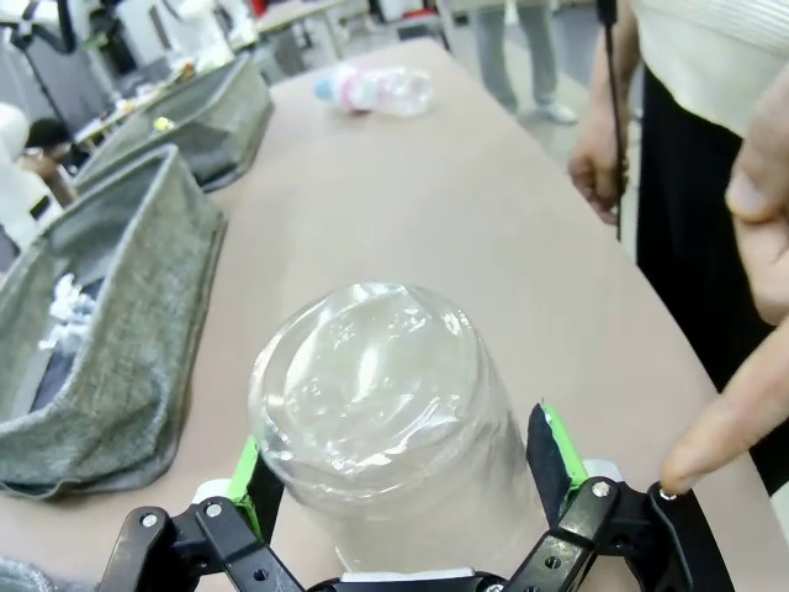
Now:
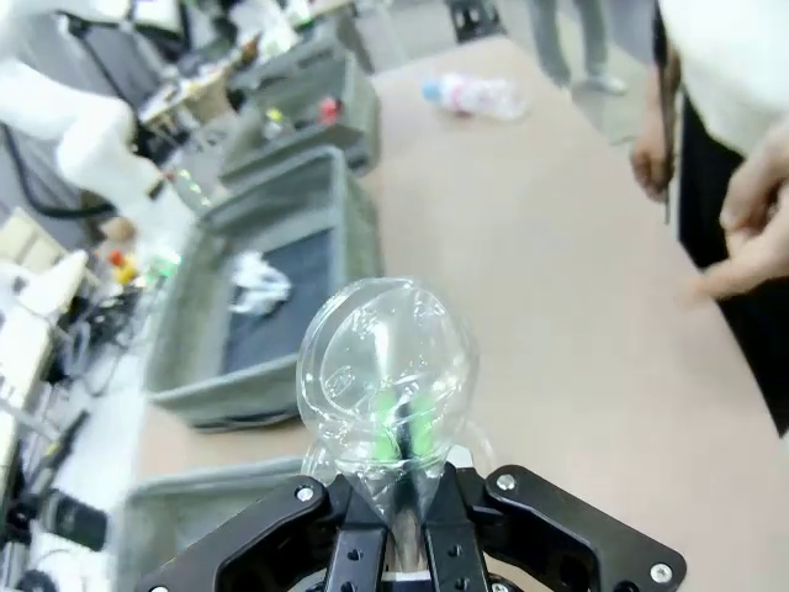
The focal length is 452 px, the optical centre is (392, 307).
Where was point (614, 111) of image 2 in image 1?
[563, 141]
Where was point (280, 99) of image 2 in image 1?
[171, 106]
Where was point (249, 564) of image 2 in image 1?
on the gripper
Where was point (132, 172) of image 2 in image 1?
[16, 186]
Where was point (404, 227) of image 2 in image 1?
[249, 245]
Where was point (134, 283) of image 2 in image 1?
hidden
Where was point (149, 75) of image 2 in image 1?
[101, 98]
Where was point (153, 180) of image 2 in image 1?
[37, 196]
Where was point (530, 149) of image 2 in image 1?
[427, 144]
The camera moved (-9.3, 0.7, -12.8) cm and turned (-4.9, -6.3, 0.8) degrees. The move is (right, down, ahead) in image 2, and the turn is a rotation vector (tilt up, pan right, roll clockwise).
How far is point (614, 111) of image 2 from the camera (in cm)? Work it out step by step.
Same point in image 1: (563, 141)
Lens distortion: too large to triangulate
Estimated depth ≈ 191.8 cm
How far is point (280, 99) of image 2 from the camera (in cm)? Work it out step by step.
Same point in image 1: (171, 106)
Lens distortion: too large to triangulate
Estimated depth ≈ 77.1 cm
